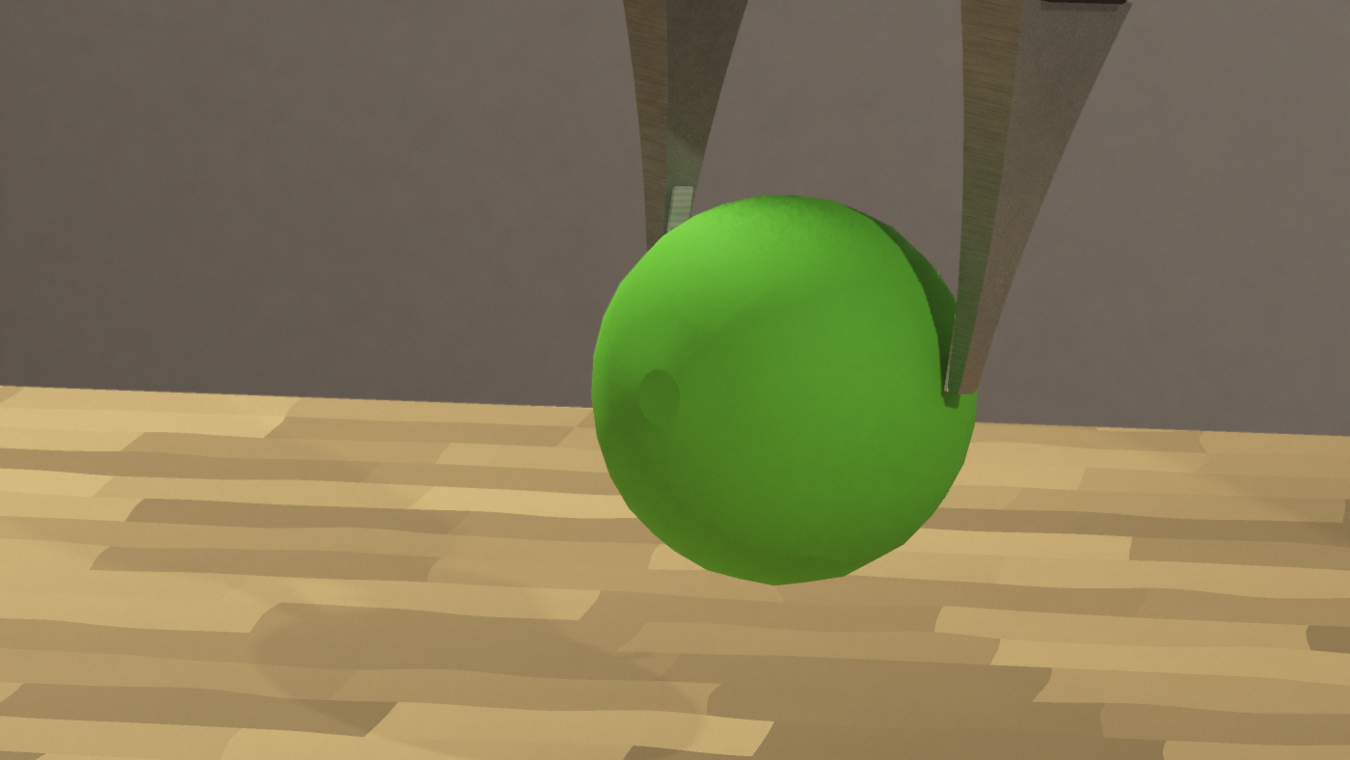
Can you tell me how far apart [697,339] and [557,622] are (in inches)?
8.84

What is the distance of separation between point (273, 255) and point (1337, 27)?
3.182 feet

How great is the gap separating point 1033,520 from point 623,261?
2.586 m

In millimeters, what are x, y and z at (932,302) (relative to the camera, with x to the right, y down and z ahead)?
(50, -15, 890)

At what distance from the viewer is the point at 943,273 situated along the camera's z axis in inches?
143.66

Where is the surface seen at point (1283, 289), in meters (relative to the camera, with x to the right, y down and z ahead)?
(0.468, -0.069, 3.526)

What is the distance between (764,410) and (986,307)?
47mm

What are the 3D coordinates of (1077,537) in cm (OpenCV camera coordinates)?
(10.3, 4.0, 117.5)

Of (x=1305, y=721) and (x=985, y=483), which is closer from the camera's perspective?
(x=1305, y=721)

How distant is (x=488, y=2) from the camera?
378.4cm

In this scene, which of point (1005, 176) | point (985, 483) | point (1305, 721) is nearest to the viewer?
point (1005, 176)

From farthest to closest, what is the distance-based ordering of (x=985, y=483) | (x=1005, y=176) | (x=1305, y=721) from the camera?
(x=985, y=483)
(x=1305, y=721)
(x=1005, y=176)

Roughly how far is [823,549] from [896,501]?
0.017 metres

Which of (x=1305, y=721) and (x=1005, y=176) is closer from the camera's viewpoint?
(x=1005, y=176)

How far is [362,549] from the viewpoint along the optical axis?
45.74 inches

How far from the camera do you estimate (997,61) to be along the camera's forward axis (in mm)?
858

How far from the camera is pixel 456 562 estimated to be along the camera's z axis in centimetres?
114.8

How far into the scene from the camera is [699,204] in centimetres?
373.3

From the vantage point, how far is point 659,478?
888 mm

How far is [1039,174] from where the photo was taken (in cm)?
87.3

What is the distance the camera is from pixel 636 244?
3765mm

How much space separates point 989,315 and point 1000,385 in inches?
109.17
